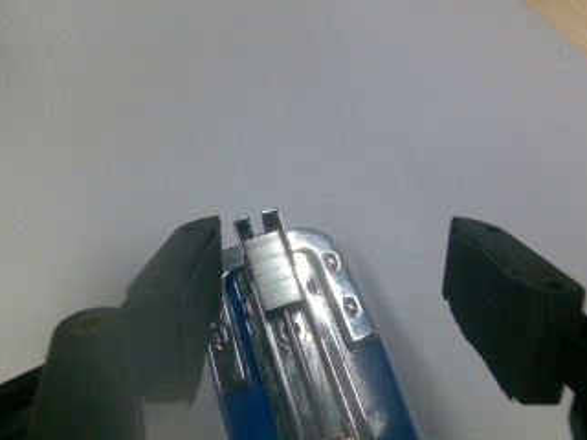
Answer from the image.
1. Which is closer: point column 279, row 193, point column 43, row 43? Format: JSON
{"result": "point column 279, row 193"}
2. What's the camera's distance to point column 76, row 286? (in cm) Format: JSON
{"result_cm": 15.7}
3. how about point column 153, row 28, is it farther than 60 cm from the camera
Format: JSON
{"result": false}
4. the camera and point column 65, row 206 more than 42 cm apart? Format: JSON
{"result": false}
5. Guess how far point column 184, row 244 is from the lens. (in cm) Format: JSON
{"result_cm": 8.3}
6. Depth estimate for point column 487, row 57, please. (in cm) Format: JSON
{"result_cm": 21.3}
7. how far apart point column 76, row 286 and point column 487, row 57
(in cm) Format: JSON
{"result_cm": 22.9}
